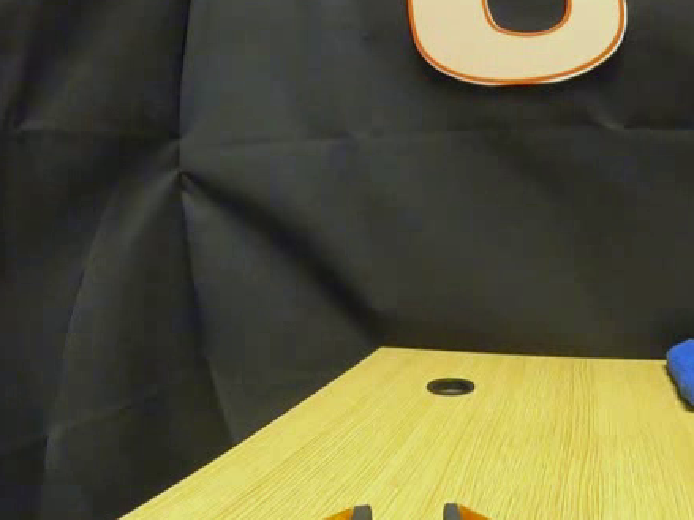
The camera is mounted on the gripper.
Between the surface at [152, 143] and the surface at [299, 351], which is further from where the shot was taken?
The surface at [299, 351]
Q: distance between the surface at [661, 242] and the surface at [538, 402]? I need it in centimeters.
About 27.6 cm
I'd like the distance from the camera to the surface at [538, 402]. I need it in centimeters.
About 49.5 cm
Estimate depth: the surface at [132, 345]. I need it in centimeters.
About 58.9 cm
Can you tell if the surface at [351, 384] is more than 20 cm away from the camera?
Yes
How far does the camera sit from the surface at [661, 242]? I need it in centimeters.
About 53.7 cm
